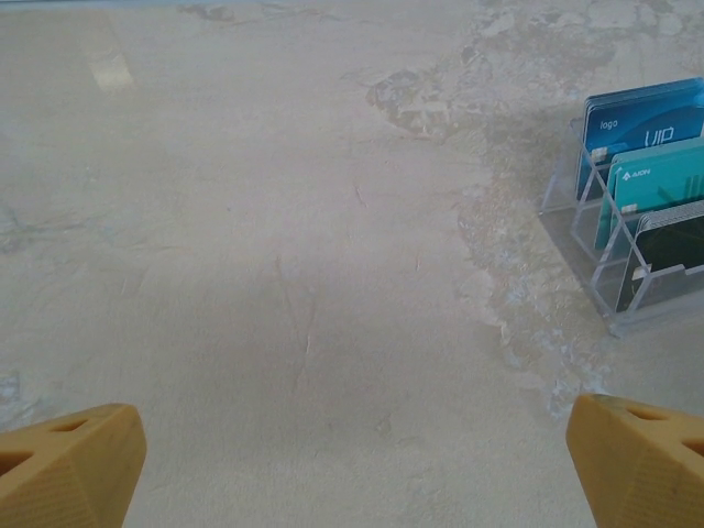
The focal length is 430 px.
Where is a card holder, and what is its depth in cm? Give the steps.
Pixel: (668, 294)
Endpoints: (552, 174), (673, 318)
Apparent span = sqrt((673 - 552)^2 + (318 - 174)^2) = 188 px
Actual span: about 11.6 cm
Depth = focal length * actual span / apparent span = 430 * 11.6 / 188 = 26.5 cm
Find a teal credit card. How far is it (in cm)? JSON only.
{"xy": [661, 176], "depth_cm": 24.6}
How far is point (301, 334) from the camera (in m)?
0.25
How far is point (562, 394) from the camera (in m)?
0.24
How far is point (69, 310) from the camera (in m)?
0.25
